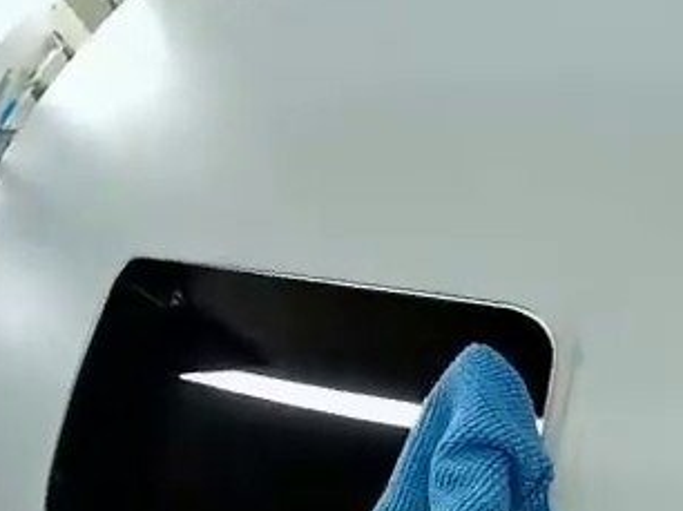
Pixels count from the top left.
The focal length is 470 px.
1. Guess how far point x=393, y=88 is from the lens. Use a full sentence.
In camera coordinates, point x=393, y=88 has a depth of 23.3 centimeters.
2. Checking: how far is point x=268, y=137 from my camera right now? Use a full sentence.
The range from the camera to point x=268, y=137 is 25.3 centimeters.
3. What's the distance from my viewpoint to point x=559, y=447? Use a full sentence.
The estimated depth of point x=559, y=447 from the camera is 11.6 centimeters.
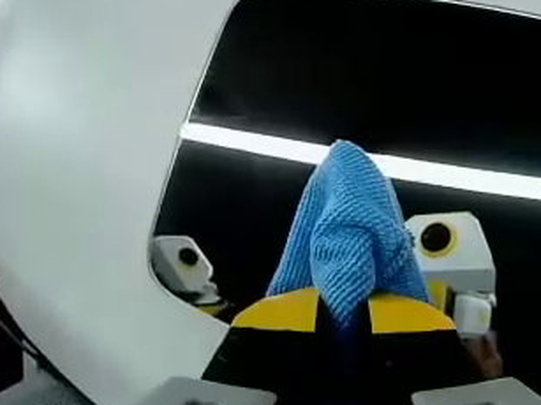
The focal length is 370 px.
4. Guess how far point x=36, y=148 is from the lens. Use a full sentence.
In camera coordinates, point x=36, y=148 has a depth of 24.3 centimeters.
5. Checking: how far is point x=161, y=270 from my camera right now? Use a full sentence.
The range from the camera to point x=161, y=270 is 17.3 centimeters.
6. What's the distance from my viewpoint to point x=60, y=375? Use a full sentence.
The estimated depth of point x=60, y=375 from the camera is 20.8 centimeters.
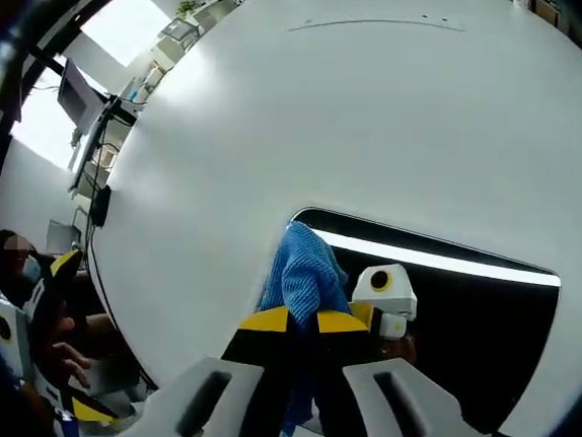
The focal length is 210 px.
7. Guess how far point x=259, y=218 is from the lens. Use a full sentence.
In camera coordinates, point x=259, y=218 has a depth of 17.2 centimeters.
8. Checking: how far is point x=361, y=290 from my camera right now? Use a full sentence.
The range from the camera to point x=361, y=290 is 11.1 centimeters.
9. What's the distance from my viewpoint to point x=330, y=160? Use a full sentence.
The estimated depth of point x=330, y=160 from the camera is 16.2 centimeters.
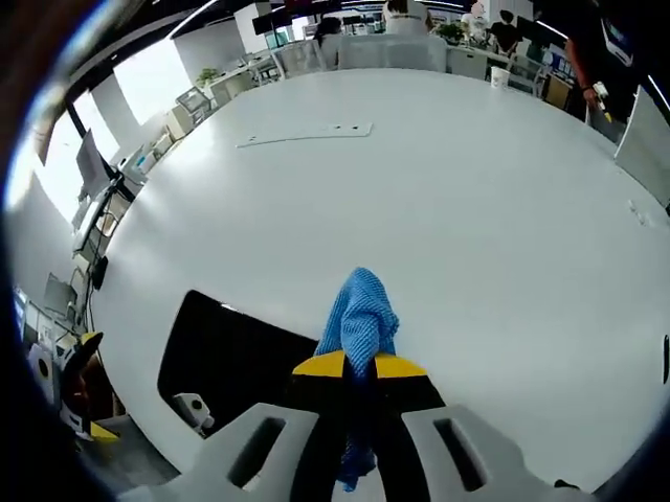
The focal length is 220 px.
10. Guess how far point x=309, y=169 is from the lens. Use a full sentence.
In camera coordinates, point x=309, y=169 has a depth of 31.4 centimeters.
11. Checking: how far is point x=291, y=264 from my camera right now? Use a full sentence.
The range from the camera to point x=291, y=264 is 23.0 centimeters.
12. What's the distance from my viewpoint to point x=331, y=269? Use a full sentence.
The estimated depth of point x=331, y=269 from the camera is 22.0 centimeters.
